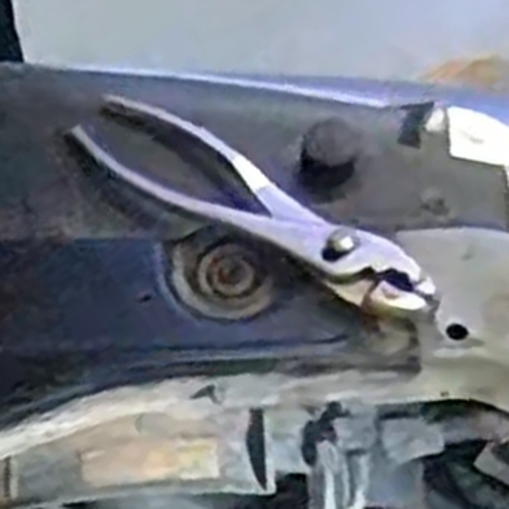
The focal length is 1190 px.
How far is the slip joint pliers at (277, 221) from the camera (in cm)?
54.7
